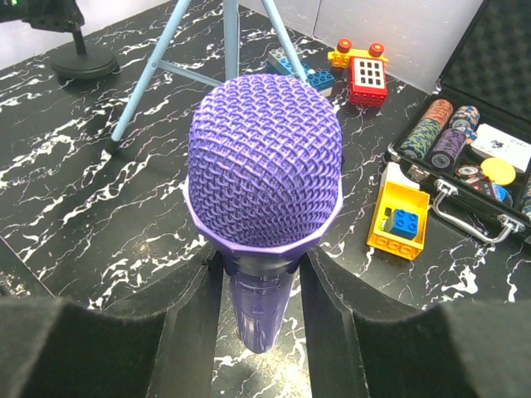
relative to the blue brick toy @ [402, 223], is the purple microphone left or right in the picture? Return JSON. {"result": "left"}
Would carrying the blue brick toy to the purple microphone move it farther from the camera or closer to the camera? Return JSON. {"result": "closer"}
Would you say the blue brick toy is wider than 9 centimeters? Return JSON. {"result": false}
